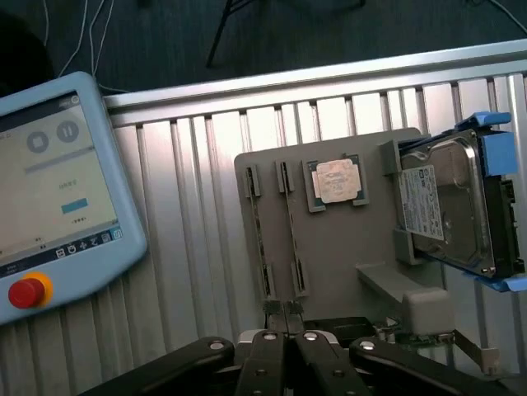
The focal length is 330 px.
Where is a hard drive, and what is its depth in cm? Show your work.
Location: (456, 214)
Edge pixels: (453, 130), (462, 268)
Size in pixels = √((462 − 453)² + (268 − 130)²) = 138 px
Actual size ≈ 10.2 cm
Distance = focal length × actual size ÷ size in pixels = 330 × 10.2 ÷ 138 = 24.4 cm
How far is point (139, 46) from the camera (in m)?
1.206
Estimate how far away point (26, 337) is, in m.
0.376
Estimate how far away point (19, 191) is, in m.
0.345
